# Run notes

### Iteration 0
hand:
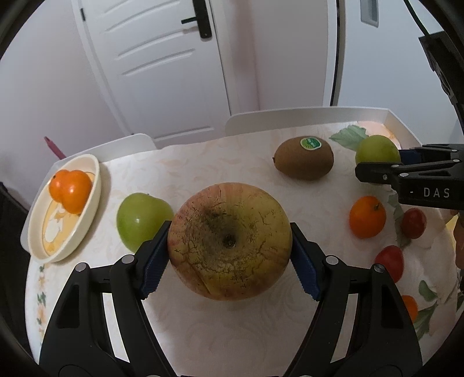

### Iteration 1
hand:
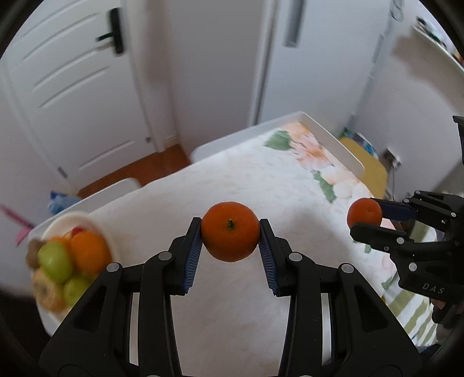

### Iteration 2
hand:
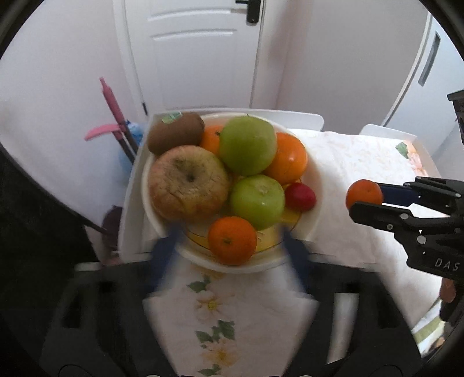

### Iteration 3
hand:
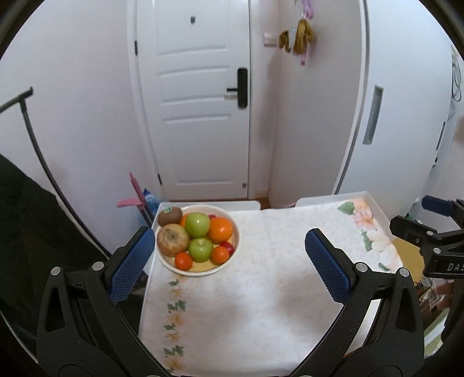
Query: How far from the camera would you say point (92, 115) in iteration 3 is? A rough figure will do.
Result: Around 64 cm.
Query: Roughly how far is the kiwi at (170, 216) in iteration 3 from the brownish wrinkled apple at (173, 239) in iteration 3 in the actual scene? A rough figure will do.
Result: They're about 6 cm apart.
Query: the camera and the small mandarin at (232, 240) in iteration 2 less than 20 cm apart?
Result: yes
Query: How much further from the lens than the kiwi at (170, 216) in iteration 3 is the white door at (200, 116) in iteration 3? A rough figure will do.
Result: 79 cm.
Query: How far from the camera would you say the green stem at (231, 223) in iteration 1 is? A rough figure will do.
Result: The green stem at (231, 223) in iteration 1 sits about 10 cm away.
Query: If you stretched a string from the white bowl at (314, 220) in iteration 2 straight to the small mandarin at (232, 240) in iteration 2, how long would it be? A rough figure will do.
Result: Around 9 cm, point to point.
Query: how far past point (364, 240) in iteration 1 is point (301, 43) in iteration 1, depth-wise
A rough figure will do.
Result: My estimate is 18 cm.
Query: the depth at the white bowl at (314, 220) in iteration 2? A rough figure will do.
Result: Roughly 16 cm from the viewpoint.
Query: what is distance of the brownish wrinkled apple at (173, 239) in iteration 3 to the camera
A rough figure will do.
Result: It's roughly 33 cm from the lens.
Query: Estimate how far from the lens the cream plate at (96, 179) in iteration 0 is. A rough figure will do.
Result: Roughly 18 cm.
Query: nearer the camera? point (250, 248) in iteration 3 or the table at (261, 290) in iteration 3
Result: It looks like the table at (261, 290) in iteration 3 is nearer.
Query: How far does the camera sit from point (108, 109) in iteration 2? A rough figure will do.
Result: Close to 72 cm.
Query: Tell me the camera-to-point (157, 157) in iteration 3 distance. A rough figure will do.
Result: Roughly 133 cm.
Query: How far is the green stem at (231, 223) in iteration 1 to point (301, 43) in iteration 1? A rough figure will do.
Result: Estimated: 43 cm.
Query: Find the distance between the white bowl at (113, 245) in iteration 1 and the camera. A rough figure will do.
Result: Estimated at 18 cm.
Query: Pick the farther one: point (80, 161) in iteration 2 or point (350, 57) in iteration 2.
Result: Point (80, 161) in iteration 2, I'd say.
